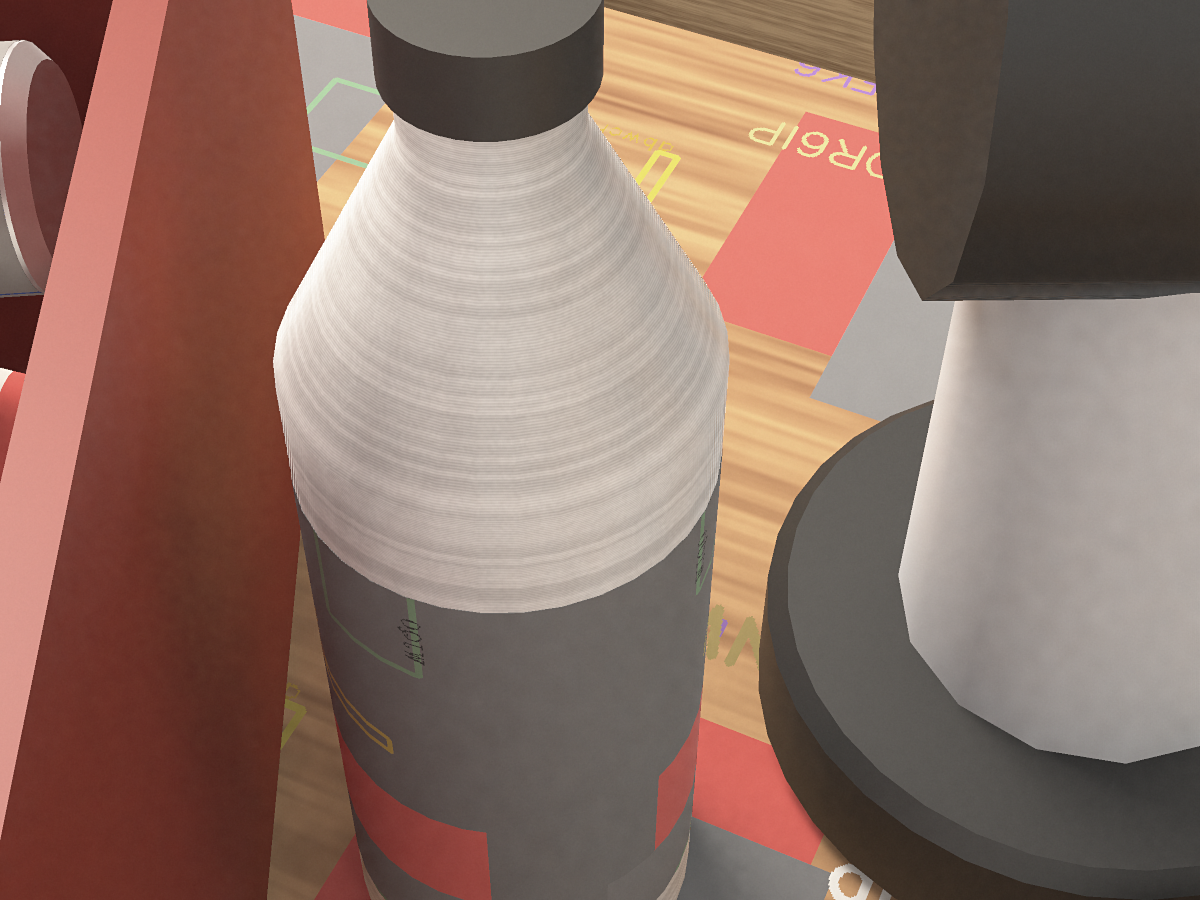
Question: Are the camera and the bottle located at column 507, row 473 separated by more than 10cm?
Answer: yes

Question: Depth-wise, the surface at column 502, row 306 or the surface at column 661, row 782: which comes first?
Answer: the surface at column 502, row 306

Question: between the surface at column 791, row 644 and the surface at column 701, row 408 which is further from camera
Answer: the surface at column 791, row 644

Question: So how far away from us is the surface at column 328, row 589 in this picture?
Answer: ~29.5cm

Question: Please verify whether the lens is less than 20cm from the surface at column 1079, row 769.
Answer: no

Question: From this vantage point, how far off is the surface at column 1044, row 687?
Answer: ~35.6cm

